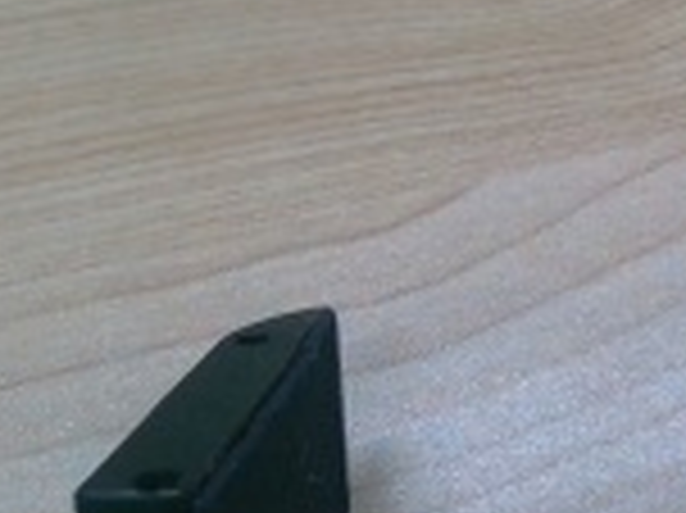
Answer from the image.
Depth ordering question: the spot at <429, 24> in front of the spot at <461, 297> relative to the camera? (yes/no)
No.
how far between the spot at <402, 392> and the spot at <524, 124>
4.3 centimetres.
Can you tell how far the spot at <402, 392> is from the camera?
11.6 centimetres.
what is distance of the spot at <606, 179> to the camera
12.7 centimetres.
